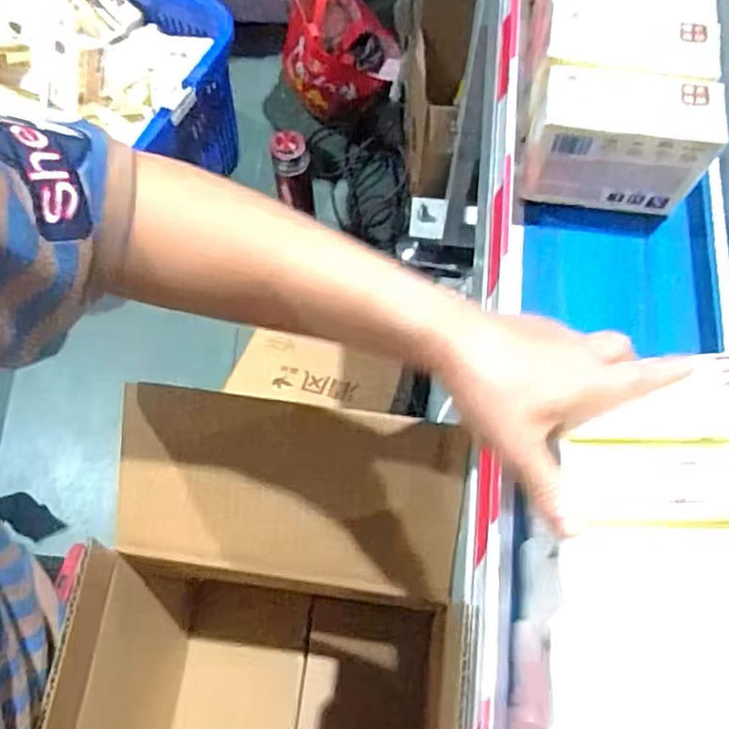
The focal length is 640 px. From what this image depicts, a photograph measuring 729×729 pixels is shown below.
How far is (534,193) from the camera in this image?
493mm

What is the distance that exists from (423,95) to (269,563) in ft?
3.97

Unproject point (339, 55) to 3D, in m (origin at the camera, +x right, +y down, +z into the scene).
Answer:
(-0.053, -0.679, 1.438)

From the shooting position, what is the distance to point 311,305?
12.19 inches

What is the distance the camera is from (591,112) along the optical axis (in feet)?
1.42

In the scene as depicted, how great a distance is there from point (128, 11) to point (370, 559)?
4.311 feet

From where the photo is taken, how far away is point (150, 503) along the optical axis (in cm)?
48.4

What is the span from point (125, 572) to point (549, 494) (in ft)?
1.21

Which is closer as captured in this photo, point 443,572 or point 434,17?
point 443,572

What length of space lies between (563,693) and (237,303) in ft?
0.83

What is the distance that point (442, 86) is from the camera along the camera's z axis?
4.477ft

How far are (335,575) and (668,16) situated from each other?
1.549 ft

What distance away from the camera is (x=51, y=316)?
0.30 meters

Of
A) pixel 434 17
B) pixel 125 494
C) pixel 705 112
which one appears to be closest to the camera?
pixel 705 112

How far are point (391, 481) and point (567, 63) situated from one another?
31.7 centimetres

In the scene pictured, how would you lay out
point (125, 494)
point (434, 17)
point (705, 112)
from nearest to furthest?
point (705, 112) < point (125, 494) < point (434, 17)

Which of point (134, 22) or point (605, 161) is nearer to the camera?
point (605, 161)

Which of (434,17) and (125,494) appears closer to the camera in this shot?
(125,494)

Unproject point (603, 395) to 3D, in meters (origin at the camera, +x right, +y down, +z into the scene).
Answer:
(0.124, 0.017, 0.327)

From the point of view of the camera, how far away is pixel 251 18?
1.64 metres

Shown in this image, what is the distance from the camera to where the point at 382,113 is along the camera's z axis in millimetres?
1502

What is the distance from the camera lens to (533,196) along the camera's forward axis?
49.6 centimetres

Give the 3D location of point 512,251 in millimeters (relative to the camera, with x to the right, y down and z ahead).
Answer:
(120, -91, 517)
